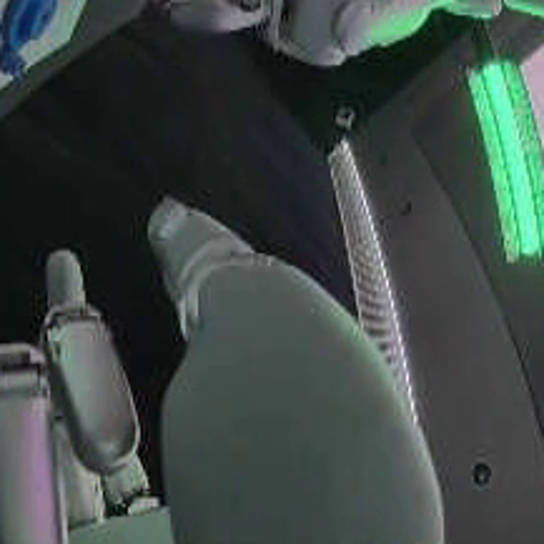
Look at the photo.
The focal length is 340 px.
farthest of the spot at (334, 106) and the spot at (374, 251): the spot at (334, 106)
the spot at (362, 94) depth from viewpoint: 9.6 feet
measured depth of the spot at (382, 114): 9.6 feet
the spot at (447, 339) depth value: 5.3 feet
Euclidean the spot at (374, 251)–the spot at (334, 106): 4.1 feet
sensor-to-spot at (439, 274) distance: 6.0 feet
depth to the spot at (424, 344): 5.6 feet
